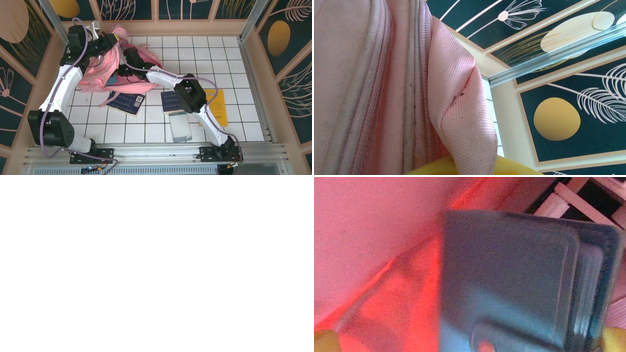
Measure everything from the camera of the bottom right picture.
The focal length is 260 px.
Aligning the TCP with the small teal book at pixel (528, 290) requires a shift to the right.
